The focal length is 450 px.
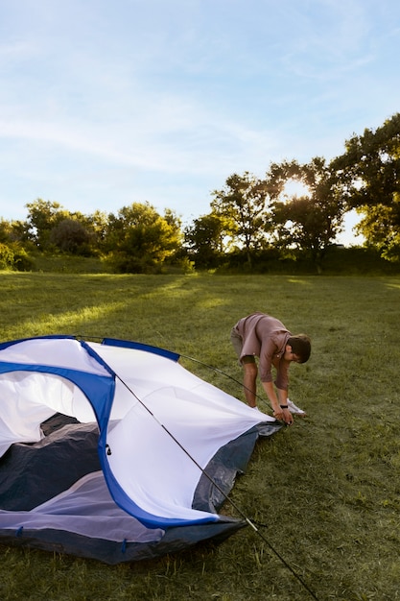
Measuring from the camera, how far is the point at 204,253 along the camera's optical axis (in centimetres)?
4053

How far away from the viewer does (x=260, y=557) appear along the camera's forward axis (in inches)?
116

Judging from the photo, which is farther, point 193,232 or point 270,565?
point 193,232

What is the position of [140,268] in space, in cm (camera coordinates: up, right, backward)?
(184, -341, -2600)

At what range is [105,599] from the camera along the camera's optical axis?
8.67ft

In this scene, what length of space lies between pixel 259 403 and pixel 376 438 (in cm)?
147

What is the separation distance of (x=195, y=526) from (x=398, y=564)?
132 centimetres

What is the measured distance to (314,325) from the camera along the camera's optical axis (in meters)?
10.6

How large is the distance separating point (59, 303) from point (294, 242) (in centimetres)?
2274

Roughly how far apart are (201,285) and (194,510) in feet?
53.1

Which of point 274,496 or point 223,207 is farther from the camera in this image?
point 223,207

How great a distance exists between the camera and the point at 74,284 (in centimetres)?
1666

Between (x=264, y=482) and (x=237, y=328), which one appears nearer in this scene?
(x=264, y=482)

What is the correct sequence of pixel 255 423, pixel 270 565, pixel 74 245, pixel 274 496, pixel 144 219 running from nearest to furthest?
pixel 270 565 → pixel 274 496 → pixel 255 423 → pixel 74 245 → pixel 144 219

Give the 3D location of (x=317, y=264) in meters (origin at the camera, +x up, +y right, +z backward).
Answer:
(2.56, 8.31, -32.19)

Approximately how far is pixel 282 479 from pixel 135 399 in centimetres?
144

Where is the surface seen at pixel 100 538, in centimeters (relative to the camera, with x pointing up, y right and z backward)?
(-161, -68, -308)

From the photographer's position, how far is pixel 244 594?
8.73 feet

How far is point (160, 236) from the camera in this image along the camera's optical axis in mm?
28031

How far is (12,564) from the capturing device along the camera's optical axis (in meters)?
2.91

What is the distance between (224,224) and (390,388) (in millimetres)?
33914

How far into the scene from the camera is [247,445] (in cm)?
428

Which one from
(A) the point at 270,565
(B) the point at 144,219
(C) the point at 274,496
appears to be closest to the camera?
(A) the point at 270,565
